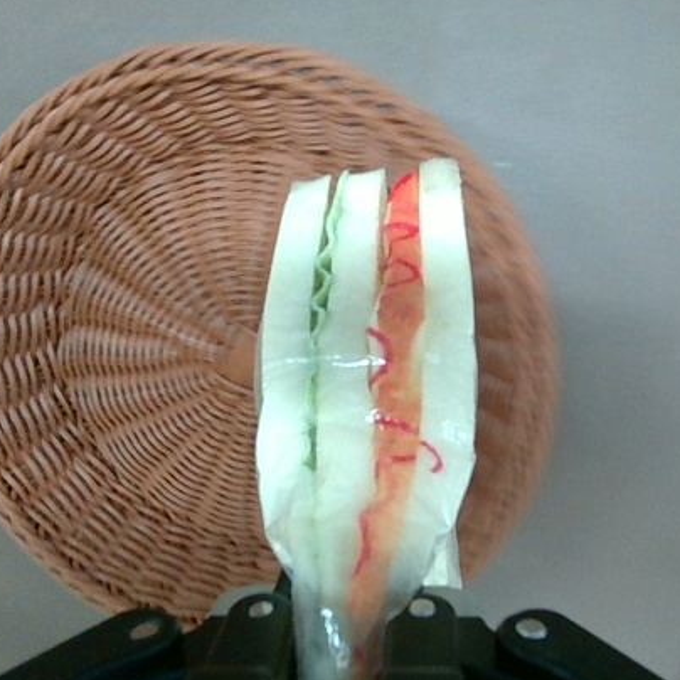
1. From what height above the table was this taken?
34cm
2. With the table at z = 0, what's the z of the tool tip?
19cm
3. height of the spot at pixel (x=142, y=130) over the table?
3cm
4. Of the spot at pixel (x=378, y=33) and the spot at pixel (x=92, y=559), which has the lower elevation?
the spot at pixel (x=378, y=33)
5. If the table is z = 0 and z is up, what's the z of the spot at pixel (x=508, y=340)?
5cm
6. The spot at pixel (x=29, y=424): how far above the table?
3cm
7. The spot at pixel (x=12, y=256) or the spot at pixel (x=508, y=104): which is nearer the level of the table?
the spot at pixel (x=508, y=104)
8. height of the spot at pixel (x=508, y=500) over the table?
6cm
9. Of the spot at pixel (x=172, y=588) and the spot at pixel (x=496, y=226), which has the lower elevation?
the spot at pixel (x=172, y=588)
